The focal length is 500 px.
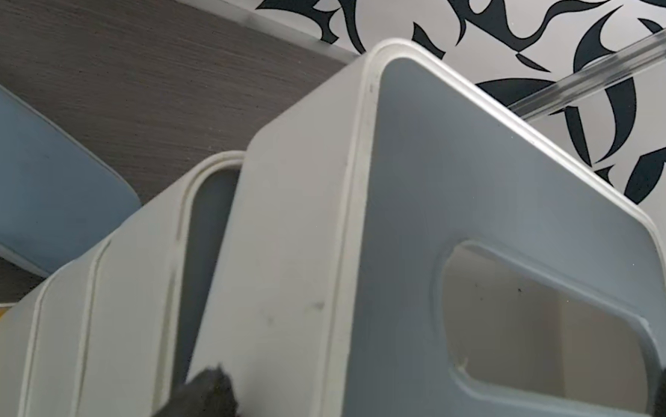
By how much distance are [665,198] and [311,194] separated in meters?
0.79

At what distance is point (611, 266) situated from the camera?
0.17m

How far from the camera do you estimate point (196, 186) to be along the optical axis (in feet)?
0.52

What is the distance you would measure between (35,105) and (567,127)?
77.5 cm

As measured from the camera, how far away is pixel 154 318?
0.15m

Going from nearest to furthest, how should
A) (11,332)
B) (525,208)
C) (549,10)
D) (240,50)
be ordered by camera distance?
1. (525,208)
2. (11,332)
3. (240,50)
4. (549,10)

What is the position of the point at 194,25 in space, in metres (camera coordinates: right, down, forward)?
(-0.146, -0.190, 0.563)

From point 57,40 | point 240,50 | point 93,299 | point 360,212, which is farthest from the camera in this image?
point 240,50

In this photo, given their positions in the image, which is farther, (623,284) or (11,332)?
(11,332)

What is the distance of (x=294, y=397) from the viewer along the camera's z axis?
0.10 m

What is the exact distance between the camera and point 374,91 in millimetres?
117

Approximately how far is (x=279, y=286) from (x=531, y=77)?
0.83m

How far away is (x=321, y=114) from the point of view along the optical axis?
0.13 meters

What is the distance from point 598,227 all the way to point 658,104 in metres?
0.72

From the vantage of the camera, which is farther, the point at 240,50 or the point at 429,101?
the point at 240,50

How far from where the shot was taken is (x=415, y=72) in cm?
12.6

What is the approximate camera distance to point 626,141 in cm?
75.8

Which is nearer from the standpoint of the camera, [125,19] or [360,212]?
[360,212]

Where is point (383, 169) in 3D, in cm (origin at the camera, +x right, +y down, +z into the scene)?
(1.2, -0.9, 11.4)

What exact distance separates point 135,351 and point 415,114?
9.8 centimetres

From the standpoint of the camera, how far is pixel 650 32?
70.6 centimetres

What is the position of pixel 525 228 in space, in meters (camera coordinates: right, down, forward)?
(0.057, 0.006, 0.142)

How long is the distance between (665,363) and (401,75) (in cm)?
14.2
